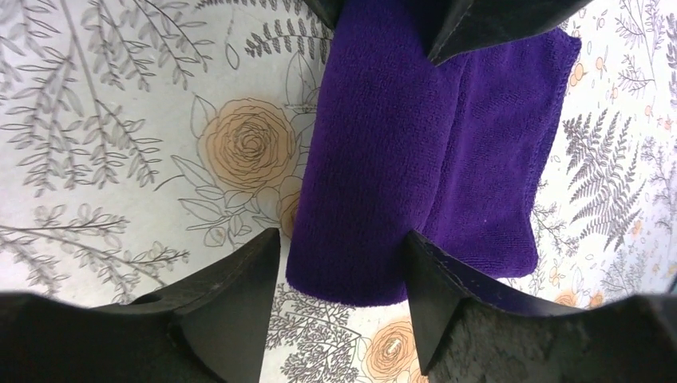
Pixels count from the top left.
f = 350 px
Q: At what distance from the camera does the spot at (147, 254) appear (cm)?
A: 13.5
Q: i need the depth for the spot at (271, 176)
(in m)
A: 0.152
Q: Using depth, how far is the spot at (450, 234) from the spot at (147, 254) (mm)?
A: 146
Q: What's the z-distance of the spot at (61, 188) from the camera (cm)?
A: 11.9
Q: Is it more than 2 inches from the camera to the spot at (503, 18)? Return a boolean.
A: True
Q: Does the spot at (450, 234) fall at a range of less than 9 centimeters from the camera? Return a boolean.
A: False
